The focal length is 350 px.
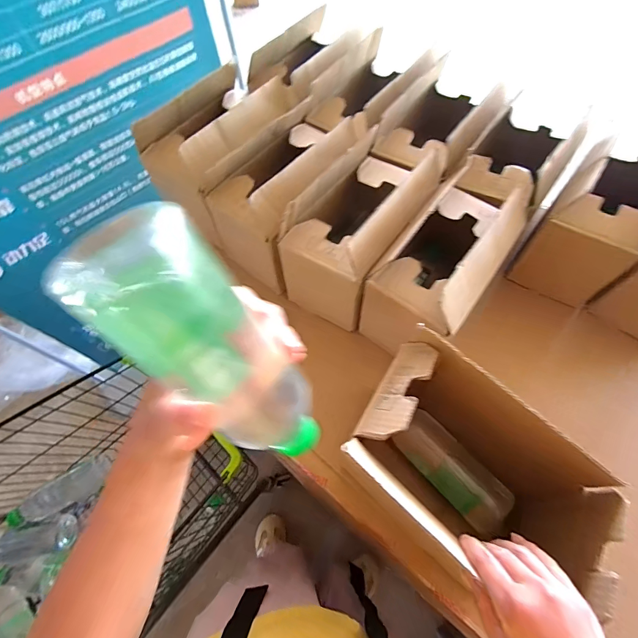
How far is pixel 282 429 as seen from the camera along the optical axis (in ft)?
0.83

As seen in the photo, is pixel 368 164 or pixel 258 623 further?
pixel 368 164

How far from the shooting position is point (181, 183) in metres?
0.53

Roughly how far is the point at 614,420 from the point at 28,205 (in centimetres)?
156.7

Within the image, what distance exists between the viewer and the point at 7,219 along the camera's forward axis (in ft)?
2.52

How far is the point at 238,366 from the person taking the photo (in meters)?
0.23

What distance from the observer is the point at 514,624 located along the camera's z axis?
0.22 meters

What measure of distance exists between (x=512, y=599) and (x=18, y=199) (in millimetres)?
1032

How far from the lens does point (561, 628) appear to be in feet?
0.71

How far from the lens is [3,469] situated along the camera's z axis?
2.139ft

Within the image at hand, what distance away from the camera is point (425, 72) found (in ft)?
1.84

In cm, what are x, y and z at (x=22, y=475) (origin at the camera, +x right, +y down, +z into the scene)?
(-57.6, 30.4, 69.6)

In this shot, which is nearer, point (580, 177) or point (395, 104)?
point (580, 177)

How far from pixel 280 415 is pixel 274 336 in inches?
2.37

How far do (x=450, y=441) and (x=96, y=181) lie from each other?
0.94 m

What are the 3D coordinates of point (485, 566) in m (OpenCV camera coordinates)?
(0.126, 0.186, 0.262)

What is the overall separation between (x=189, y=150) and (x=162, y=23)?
46.0 cm

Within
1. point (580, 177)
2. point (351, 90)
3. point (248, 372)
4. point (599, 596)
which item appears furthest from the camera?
point (351, 90)

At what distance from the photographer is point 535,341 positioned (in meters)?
0.61

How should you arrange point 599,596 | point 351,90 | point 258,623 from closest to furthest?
point 599,596, point 258,623, point 351,90

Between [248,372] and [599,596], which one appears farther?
[599,596]

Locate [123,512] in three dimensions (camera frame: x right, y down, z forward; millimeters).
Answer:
(-142, 141, 259)

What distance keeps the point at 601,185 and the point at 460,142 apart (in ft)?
0.90
